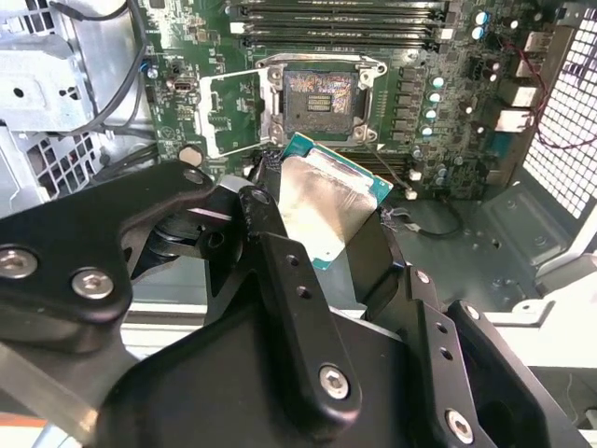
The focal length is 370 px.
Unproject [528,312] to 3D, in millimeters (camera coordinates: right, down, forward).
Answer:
(147, 57, 232)

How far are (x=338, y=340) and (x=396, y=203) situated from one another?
29.8 cm

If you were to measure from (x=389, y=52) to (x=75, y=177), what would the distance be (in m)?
0.277

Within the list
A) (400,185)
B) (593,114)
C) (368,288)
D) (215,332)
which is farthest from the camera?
(400,185)

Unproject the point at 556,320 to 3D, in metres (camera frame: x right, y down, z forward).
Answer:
(0.167, 0.063, 0.235)

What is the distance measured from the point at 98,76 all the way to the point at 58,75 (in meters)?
0.102

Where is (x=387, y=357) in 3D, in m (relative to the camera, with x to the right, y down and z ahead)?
(0.020, 0.030, 0.083)

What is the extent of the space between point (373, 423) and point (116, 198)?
6.9cm

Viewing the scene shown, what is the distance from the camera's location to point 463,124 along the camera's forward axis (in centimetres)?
31.3

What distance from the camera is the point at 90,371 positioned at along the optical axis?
2.24 inches

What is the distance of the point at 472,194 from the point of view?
1.157ft

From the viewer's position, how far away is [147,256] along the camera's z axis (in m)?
0.098

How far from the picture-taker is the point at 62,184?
296 mm

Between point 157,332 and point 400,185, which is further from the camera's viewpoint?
point 400,185

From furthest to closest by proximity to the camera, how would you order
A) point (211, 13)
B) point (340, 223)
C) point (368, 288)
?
1. point (211, 13)
2. point (340, 223)
3. point (368, 288)

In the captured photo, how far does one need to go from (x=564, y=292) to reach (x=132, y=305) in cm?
26.8

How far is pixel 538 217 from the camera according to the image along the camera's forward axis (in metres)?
0.258

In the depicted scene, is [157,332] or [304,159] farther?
[157,332]

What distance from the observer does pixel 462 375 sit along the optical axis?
0.263 feet

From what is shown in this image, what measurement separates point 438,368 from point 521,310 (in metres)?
0.193

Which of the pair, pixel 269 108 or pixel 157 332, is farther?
pixel 269 108

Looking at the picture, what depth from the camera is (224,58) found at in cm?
28.7

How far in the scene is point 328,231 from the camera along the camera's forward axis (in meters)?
0.154
